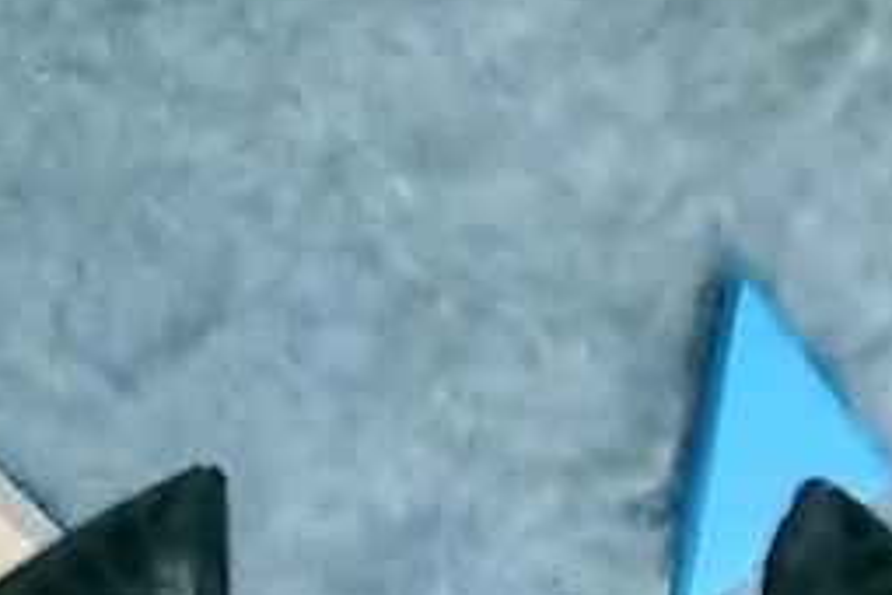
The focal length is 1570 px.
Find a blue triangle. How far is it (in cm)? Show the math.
Location: (778, 432)
Edges: (693, 441), (888, 480)
Size in the image = sqrt((888 - 693)^2 + (480 - 441)^2) = 199 px
Actual size ≈ 2.6 cm
Distance from the camera = focal length * actual size / size in the image = 1570 * 2.6 / 199 = 20.5 cm
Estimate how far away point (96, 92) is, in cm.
19.9
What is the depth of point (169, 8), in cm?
19.6
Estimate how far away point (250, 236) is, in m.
0.205
